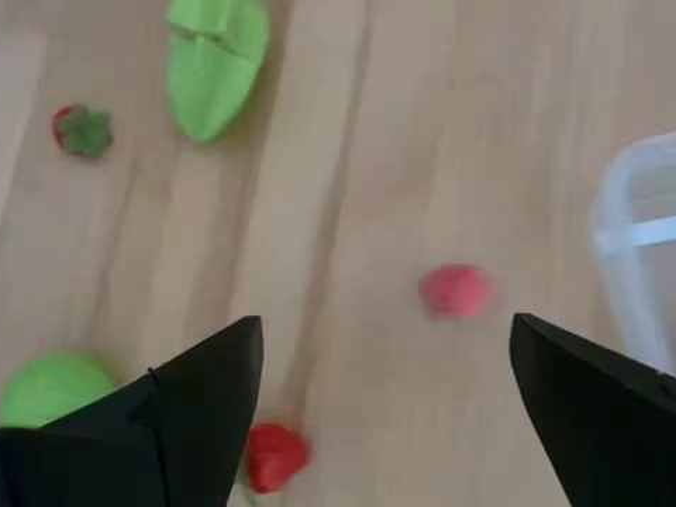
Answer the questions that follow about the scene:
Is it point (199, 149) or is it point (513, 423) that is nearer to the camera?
point (513, 423)

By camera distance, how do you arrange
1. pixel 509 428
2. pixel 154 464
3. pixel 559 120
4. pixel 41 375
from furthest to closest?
pixel 559 120
pixel 509 428
pixel 41 375
pixel 154 464

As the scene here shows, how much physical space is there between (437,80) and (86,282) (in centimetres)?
22.2

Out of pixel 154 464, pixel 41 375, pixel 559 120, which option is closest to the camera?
pixel 154 464

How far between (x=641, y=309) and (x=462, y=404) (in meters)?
0.106

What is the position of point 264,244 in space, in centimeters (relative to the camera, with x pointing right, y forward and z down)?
(-4.0, 24.6, -0.5)

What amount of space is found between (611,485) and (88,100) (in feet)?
0.964

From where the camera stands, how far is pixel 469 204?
245 mm

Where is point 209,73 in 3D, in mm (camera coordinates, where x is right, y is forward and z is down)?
(-63, 224, -88)

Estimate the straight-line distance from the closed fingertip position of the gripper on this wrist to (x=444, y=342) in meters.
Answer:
0.137

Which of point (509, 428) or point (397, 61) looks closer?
point (509, 428)

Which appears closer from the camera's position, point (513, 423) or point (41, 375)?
point (41, 375)

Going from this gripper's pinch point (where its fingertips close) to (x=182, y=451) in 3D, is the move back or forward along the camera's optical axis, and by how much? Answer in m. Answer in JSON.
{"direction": "back", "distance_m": 0.043}

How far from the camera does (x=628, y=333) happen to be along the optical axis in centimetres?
23.3

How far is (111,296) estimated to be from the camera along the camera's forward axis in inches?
9.65

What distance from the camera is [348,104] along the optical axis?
0.837 ft

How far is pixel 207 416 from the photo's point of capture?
74 millimetres

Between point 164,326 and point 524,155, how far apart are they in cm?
21.4

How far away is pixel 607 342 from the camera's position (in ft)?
0.762

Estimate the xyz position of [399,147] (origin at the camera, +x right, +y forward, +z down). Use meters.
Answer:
(0.034, 0.250, -0.058)

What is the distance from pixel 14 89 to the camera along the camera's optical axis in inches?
10.38

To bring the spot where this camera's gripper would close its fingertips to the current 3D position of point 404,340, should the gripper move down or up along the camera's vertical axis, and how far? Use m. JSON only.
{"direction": "down", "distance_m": 0.026}

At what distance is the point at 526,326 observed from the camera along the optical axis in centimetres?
9.7

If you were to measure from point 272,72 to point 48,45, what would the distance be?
0.134 meters

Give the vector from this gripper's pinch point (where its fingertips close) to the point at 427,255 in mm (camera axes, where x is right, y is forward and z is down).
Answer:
(36, 133, -18)

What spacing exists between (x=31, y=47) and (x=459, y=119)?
0.252 meters

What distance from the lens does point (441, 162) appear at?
248 mm
